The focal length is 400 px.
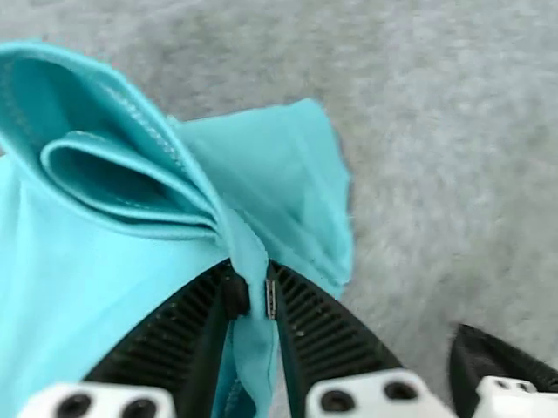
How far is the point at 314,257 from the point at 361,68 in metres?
0.118

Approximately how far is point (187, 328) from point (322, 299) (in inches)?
1.40

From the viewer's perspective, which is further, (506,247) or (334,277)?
(506,247)

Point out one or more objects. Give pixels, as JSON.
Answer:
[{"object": "teal shirt", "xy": [132, 236]}]

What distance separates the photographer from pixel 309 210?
0.710ft

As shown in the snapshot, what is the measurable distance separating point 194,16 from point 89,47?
0.057 meters

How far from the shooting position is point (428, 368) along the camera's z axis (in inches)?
9.48

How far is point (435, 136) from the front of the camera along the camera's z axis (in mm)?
251

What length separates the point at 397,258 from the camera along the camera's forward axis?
0.240 meters

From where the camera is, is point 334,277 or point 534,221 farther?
point 534,221

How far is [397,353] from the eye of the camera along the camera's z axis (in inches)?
9.32

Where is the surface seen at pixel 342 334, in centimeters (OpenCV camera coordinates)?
(1.7, 3.0, 9.2)

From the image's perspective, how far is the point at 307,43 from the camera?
232mm

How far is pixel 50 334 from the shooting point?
7.19 inches

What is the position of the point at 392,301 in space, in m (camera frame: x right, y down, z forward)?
(0.075, 0.058, 0.238)

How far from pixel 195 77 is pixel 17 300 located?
13.9cm

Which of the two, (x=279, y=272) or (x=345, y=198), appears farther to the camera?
(x=345, y=198)

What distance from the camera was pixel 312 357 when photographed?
0.086m
